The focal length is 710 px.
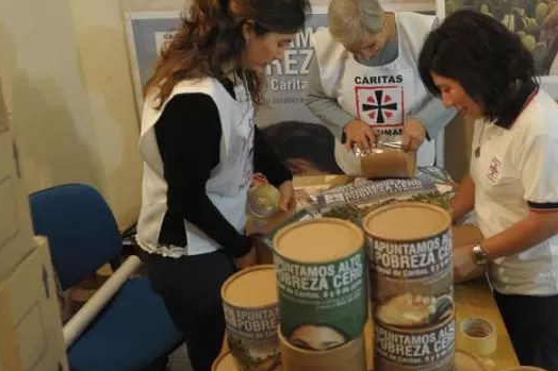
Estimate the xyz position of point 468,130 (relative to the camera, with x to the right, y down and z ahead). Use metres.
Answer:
(0.88, -0.26, 3.26)

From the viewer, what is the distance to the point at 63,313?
2.65m

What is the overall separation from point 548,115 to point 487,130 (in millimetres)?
181

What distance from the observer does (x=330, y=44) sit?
2.55 metres

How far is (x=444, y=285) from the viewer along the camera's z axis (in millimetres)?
1134

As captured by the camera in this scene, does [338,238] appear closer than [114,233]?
Yes

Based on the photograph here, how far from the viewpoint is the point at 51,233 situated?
234 cm

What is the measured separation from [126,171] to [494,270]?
230 cm

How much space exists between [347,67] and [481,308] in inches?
45.1

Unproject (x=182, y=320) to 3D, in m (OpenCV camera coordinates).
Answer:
(-0.24, 0.35, 1.88)

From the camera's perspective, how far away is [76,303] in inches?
120

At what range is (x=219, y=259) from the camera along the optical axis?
1830 mm

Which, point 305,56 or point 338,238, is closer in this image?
point 338,238

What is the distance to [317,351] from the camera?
1.12 metres

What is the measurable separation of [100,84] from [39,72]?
45 centimetres

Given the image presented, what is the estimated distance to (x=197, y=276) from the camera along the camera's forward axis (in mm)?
1814

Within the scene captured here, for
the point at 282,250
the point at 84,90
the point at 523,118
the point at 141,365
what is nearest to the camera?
the point at 282,250

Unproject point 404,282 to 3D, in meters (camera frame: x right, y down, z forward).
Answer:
(0.20, 0.15, 1.12)

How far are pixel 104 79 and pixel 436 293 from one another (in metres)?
2.61

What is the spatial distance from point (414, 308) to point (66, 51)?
98.9 inches

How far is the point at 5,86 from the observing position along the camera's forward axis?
2.71m

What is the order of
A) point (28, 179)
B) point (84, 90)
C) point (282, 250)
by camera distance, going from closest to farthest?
point (282, 250)
point (28, 179)
point (84, 90)

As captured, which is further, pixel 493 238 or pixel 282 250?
pixel 493 238
